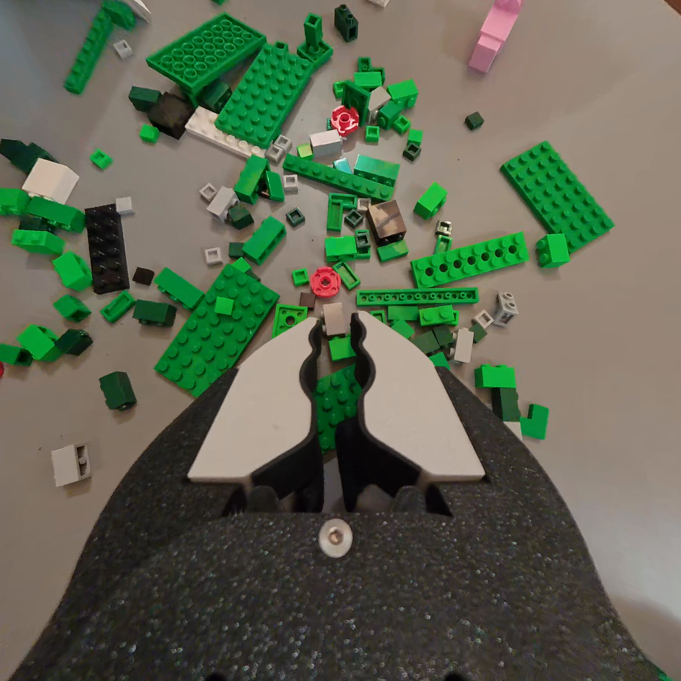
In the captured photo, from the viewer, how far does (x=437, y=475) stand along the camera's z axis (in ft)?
0.208

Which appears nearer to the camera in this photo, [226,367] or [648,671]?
[648,671]

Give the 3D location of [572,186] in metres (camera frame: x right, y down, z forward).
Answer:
(0.134, -0.089, 0.165)

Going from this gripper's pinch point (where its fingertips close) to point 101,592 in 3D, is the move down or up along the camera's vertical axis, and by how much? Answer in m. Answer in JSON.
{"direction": "down", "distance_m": 0.051}

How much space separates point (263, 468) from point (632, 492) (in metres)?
0.184

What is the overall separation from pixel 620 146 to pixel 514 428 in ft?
0.612

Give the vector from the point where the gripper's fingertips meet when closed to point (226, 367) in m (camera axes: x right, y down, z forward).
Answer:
(-0.054, 0.023, -0.004)

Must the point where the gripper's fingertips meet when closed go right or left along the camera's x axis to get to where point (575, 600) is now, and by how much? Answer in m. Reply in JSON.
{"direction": "right", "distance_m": 0.039}

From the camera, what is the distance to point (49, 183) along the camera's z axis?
150mm

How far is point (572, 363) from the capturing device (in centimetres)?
15.1

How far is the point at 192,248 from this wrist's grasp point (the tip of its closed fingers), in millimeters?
89

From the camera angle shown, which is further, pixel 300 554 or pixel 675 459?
pixel 675 459

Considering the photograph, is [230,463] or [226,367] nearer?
[230,463]

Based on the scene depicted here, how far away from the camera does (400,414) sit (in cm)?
7.8

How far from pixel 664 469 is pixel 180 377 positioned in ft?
0.801

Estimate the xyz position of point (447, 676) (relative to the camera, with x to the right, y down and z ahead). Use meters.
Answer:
(0.014, 0.044, 0.038)

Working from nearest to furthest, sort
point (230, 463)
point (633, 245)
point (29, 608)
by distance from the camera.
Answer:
point (230, 463), point (29, 608), point (633, 245)

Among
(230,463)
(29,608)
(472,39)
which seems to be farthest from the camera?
(472,39)

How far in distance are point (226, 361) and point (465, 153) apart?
181mm

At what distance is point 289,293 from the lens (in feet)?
0.502

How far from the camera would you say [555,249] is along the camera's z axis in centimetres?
15.2

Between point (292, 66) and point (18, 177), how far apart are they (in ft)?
0.547

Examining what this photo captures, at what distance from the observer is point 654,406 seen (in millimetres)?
148

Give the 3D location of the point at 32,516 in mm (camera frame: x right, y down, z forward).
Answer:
(-141, 80, 130)

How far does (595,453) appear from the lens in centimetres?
14.3

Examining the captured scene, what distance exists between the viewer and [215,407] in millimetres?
80

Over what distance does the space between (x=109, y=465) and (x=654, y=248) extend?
1.020ft
